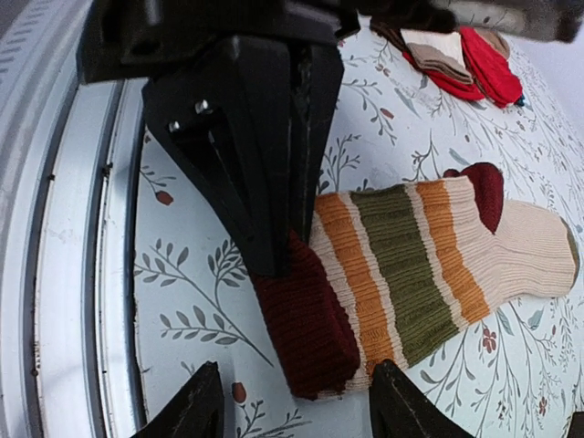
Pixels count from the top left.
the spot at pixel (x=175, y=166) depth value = 5 inches.
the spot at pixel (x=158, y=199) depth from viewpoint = 5 inches.
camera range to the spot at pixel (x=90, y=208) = 5 inches.
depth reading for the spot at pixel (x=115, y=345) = 4 inches.
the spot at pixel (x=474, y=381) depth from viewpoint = 5 inches.
